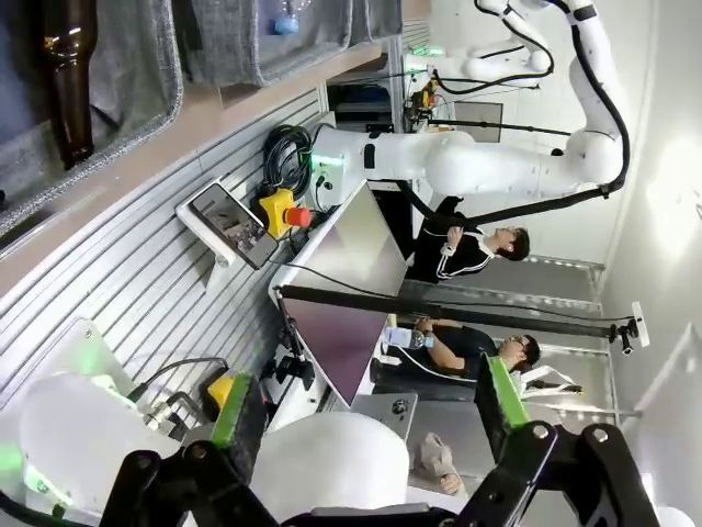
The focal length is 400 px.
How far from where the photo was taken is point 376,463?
0.847 ft

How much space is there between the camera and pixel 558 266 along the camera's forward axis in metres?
3.723

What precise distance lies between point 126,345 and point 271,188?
15.79 inches

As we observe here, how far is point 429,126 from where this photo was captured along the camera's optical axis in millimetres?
2279

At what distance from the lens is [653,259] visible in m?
2.426

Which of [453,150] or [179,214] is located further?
[453,150]

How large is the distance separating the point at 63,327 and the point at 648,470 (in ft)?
10.197

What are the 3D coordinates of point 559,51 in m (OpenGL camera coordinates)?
(1.640, 1.725, -2.488)

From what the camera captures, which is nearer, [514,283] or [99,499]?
[99,499]

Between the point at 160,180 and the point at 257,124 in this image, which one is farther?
the point at 257,124

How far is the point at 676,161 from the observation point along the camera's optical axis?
6.716 ft

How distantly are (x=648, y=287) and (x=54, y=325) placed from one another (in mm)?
3384

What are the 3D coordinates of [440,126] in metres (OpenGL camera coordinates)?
(0.588, 0.950, -2.476)

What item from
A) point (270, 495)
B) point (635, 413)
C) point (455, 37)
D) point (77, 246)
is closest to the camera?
point (270, 495)

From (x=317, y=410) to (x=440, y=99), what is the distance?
6.965 feet

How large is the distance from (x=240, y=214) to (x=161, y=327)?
0.701 ft

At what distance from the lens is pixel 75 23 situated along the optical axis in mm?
169

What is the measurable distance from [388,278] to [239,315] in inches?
22.91

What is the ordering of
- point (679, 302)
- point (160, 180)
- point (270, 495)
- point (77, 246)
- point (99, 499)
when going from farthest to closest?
point (679, 302) > point (160, 180) > point (77, 246) > point (99, 499) > point (270, 495)

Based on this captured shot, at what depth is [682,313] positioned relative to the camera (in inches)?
75.05

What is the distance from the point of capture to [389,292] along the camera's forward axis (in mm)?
1183

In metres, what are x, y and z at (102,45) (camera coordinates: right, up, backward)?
(-0.192, 0.173, -0.227)

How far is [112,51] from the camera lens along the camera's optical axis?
23.3 centimetres
